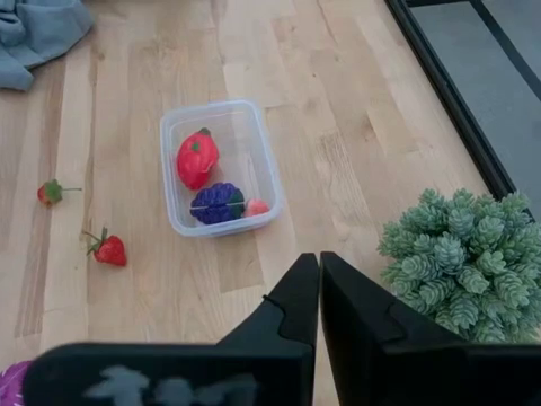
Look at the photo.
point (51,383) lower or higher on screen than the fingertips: Lower
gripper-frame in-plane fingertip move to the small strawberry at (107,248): Left by 0.196 metres, down by 0.124 metres
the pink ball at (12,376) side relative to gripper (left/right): Left
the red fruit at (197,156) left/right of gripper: Left
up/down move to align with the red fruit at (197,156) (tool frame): Down by 0.040 metres
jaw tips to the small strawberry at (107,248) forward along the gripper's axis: 0.250 metres
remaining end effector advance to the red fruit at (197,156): 0.319 metres
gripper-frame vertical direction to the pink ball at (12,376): Down
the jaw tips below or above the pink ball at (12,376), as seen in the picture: Above
